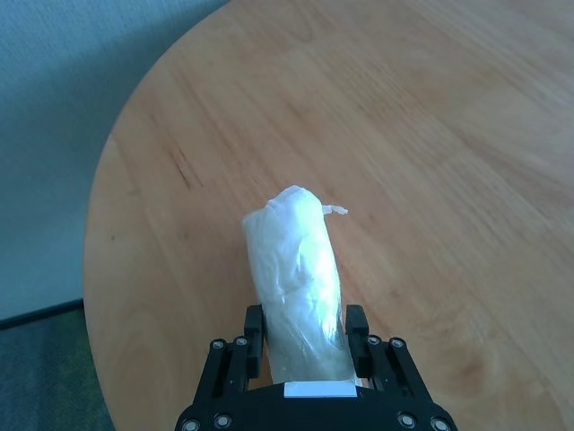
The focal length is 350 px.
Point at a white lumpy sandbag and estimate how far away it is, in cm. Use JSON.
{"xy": [291, 258], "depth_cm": 17.1}
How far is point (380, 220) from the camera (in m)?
0.23
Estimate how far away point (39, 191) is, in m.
0.56
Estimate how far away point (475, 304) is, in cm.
20.5
